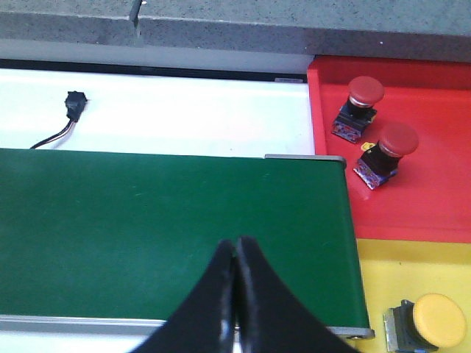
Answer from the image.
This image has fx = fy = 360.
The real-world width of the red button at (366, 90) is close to four centimetres.
